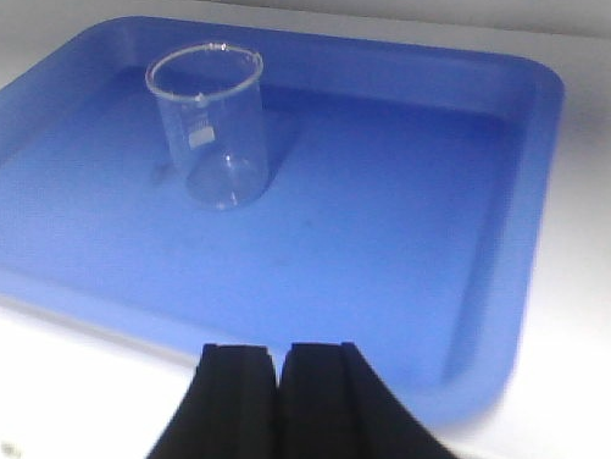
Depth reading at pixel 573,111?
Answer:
384 mm.
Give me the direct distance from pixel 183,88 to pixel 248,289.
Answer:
117 mm.
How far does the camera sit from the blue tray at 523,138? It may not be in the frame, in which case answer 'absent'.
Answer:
323 mm.
